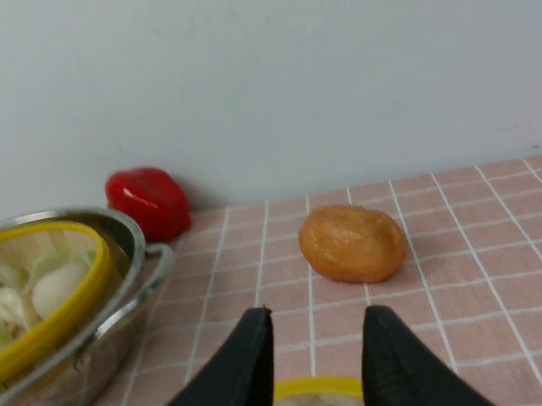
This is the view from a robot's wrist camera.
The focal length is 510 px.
pixel (x=351, y=294) distance to camera - 40.2 centimetres
camera range to pixel (x=335, y=135) - 53.2 centimetres
measured depth of pixel (x=394, y=142) - 52.9 centimetres
distance from camera to pixel (x=173, y=97) - 53.1 centimetres
distance pixel (x=186, y=161) to pixel (x=538, y=379) - 40.2 centimetres
pixel (x=538, y=379) camera distance - 29.0 centimetres
